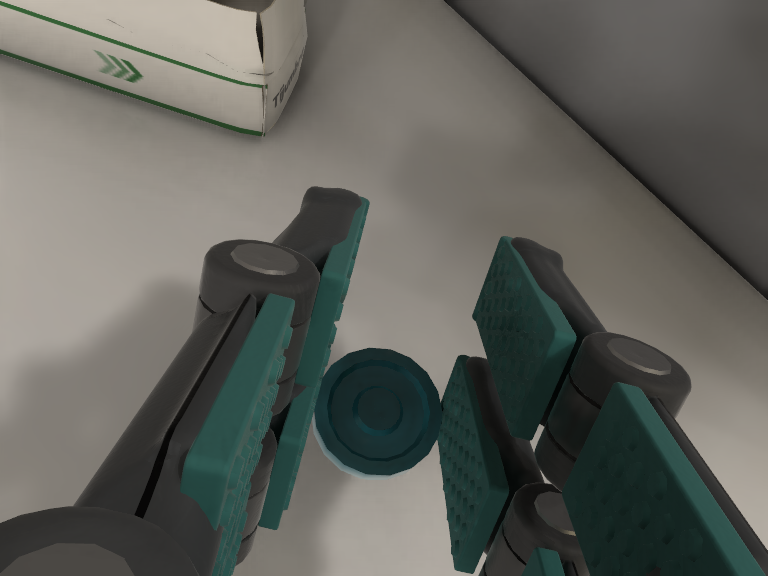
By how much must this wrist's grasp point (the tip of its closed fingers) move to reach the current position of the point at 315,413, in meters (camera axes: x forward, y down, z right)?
(0.014, 0.014, -0.019)

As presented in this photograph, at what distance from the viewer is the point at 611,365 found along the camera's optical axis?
8.7 cm

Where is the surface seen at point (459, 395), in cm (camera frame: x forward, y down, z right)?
(13.6, 2.3, 1.6)

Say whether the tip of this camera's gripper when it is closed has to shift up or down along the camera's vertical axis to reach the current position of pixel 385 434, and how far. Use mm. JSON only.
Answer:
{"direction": "down", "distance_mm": 19}

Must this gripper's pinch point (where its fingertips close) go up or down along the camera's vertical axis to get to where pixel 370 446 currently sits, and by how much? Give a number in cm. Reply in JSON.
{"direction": "down", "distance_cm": 2.2}

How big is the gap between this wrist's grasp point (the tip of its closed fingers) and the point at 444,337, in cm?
8.4

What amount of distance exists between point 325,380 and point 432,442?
2.8cm

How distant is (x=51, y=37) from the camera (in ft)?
0.699

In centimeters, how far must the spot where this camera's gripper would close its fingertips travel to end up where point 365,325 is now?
7.9

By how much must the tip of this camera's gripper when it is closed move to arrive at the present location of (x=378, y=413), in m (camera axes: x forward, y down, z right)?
(0.017, 0.015, -0.005)

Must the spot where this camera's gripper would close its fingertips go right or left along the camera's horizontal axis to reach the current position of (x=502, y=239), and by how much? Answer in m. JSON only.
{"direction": "right", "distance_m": 0.021}

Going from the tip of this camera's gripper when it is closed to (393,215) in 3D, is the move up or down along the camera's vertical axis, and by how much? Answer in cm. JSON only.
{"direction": "up", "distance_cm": 4.0}

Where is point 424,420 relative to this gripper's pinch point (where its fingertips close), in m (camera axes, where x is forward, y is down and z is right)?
(0.019, 0.017, 0.005)

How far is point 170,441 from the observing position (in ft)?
0.171

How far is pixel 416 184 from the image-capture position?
0.780 ft

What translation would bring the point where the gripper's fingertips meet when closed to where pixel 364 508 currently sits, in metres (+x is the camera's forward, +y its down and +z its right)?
(0.052, 0.049, -0.010)

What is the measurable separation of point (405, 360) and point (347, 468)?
0.029 metres

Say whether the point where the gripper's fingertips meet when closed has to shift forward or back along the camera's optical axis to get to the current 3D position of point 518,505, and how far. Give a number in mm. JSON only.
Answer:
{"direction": "back", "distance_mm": 26}

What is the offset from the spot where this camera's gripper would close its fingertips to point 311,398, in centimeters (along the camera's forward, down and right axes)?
(-1.3, 0.6, -1.7)

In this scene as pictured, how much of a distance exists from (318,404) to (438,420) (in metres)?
0.028
